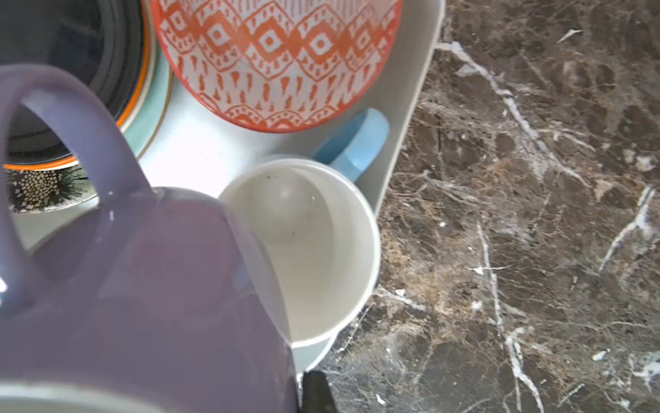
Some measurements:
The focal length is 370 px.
the surface at [255, 0] distance to camera: 205 mm
distance from camera to the surface at [433, 232]: 293 mm
the surface at [469, 158] camera range: 285 mm
Euclidean the surface at [89, 167]–the surface at [255, 0]: 156 mm
the surface at [94, 143] vs the surface at [421, 221] nearer: The surface at [94, 143]
est. distance the surface at [559, 128] to the surface at [469, 158]: 69 mm
